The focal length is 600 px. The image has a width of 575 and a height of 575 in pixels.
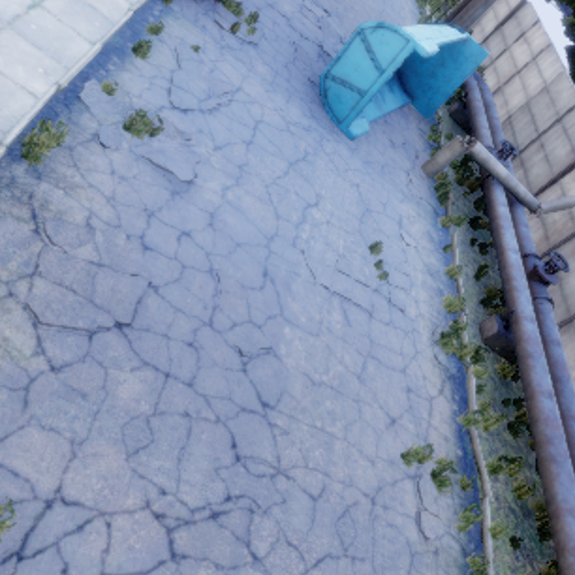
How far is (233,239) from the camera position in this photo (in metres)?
9.88

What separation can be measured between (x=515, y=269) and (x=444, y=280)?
178 centimetres

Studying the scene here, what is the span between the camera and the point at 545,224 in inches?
721

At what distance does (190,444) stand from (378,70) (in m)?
9.86

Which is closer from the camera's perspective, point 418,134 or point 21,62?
point 21,62

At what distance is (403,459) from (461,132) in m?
15.2

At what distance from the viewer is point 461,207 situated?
17.2 m

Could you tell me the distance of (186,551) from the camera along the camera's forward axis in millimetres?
6676

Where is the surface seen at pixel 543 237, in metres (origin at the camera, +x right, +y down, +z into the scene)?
(8.19, -1.59, 18.05)

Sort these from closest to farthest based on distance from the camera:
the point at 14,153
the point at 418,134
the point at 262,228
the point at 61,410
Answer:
the point at 61,410, the point at 14,153, the point at 262,228, the point at 418,134

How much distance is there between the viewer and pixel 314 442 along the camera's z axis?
8601mm

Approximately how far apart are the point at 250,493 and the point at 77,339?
2720 millimetres

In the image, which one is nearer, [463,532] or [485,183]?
[463,532]

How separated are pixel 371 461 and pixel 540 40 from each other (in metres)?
23.3

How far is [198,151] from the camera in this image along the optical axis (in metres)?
10.6

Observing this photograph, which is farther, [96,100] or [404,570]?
[96,100]

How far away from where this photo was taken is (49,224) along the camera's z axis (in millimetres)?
7748

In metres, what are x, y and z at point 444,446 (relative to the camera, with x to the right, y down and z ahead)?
(2.81, 2.77, 10.42)

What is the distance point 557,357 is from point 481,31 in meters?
24.4

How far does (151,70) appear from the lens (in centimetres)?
1098

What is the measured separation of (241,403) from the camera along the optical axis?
26.8 feet

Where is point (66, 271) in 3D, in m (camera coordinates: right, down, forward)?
(-2.56, -0.22, 7.62)

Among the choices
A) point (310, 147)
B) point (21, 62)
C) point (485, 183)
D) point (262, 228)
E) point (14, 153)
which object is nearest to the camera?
point (14, 153)
